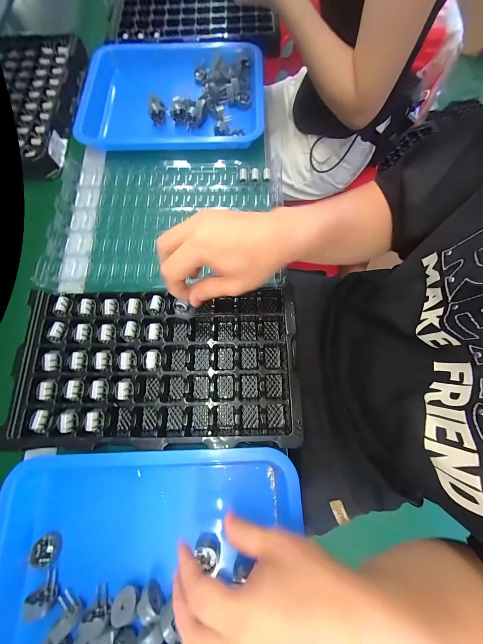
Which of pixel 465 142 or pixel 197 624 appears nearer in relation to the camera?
pixel 197 624

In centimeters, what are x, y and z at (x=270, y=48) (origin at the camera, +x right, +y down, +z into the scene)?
(6.0, -56.9, 46.9)

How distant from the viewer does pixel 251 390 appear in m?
0.307

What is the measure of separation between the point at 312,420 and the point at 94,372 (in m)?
0.368

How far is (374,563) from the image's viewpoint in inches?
8.01

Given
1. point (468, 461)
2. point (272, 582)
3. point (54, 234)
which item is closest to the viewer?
point (272, 582)

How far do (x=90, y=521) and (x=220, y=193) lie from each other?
50.3 cm

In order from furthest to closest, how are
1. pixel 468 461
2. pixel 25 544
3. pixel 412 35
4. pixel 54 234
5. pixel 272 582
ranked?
1. pixel 412 35
2. pixel 54 234
3. pixel 25 544
4. pixel 468 461
5. pixel 272 582

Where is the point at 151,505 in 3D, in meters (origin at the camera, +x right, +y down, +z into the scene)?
(-0.122, 0.248, 0.306)

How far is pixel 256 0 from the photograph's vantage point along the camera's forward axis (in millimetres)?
395

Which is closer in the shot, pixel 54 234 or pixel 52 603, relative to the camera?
pixel 52 603

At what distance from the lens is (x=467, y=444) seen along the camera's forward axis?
0.204 m

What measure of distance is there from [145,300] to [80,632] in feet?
1.167

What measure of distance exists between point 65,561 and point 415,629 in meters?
0.347

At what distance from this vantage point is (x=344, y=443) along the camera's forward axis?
0.392 m

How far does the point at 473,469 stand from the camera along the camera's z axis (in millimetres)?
196

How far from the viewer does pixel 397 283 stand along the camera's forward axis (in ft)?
0.989

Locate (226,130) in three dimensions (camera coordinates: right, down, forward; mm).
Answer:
(-27, -345, 407)

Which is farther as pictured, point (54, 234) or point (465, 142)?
point (54, 234)

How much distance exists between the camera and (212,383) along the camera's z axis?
11.38 inches

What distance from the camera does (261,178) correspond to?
0.380 m

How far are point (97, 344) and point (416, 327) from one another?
39.5 cm

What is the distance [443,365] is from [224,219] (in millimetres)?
275
